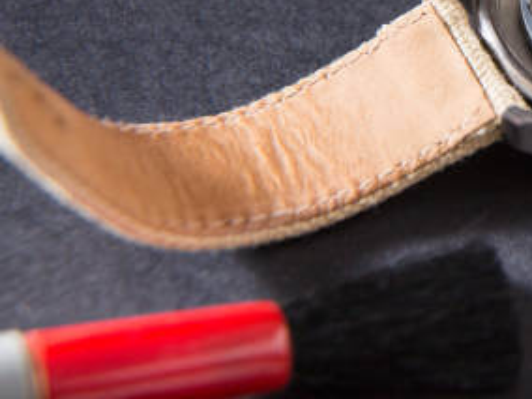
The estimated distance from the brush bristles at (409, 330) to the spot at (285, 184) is 2.6 cm.
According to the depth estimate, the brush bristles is 22.5 cm from the camera.
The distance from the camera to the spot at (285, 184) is 24.1 cm.
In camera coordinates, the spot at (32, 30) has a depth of 26.2 cm.
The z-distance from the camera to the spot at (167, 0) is 26.6 cm.
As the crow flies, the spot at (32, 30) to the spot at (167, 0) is 1.7 cm.
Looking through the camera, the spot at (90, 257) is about 24.0 cm away.
